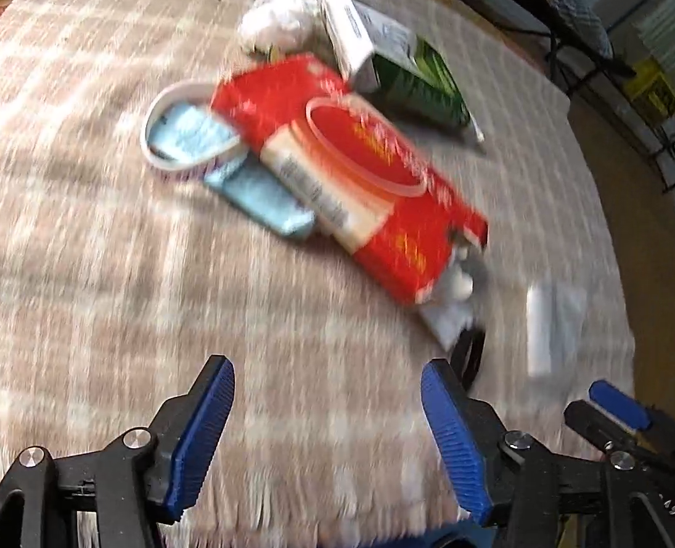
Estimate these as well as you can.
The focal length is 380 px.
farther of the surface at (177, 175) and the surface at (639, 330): The surface at (639, 330).
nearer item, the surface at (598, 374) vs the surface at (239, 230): The surface at (239, 230).
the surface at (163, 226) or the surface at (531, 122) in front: The surface at (163, 226).
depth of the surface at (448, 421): 9.2 centimeters.
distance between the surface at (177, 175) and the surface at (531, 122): 39.4 centimeters.
